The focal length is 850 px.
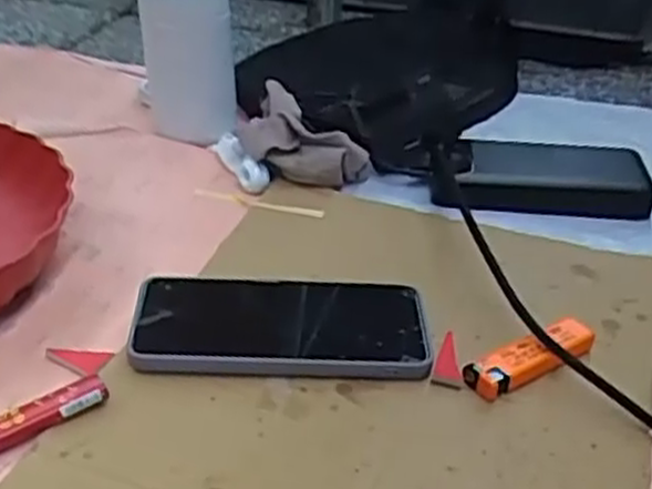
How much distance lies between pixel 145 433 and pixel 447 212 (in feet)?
0.975

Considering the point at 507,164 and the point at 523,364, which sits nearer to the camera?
the point at 523,364

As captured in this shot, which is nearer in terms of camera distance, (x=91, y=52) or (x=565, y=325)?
(x=565, y=325)

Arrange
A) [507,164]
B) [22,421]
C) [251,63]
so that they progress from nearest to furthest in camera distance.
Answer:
[22,421] → [507,164] → [251,63]

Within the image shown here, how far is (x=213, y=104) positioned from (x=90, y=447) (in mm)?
348

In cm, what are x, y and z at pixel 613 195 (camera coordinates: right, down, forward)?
(20.3, -3.3, 62.5)

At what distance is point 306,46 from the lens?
89.4cm

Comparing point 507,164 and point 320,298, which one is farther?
point 507,164

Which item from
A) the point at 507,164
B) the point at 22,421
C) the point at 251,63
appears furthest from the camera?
the point at 251,63

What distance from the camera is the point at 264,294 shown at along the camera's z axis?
0.506m

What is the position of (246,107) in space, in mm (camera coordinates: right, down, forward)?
(-67, -113, 721)

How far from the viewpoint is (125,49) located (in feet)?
2.904

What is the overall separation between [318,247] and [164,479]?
206 millimetres

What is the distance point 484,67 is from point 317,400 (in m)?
0.503

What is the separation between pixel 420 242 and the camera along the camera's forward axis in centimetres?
57.4

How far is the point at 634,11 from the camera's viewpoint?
1.179 m

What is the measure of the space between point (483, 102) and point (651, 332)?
0.354 meters

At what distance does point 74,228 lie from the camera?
1.900ft

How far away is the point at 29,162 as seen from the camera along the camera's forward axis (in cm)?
58.8

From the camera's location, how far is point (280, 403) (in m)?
0.439

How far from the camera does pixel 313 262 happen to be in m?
0.534

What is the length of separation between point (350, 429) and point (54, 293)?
0.686 feet

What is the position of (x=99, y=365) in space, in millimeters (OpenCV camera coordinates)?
(-125, 66, 460)
